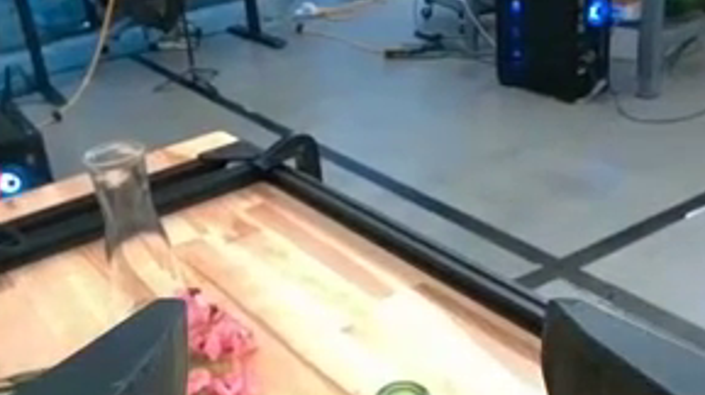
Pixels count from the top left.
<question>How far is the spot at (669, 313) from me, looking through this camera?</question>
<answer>200.7cm</answer>
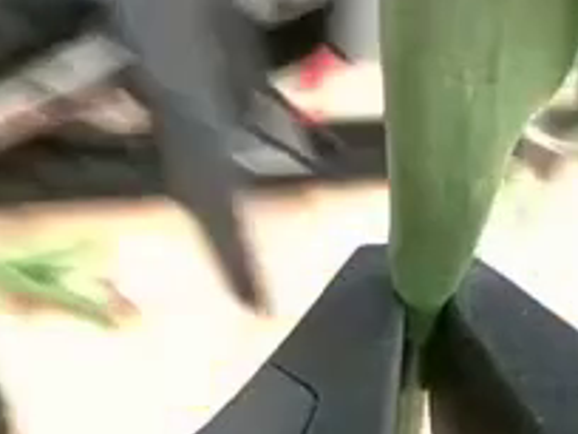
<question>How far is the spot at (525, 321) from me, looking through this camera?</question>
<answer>8.3cm</answer>
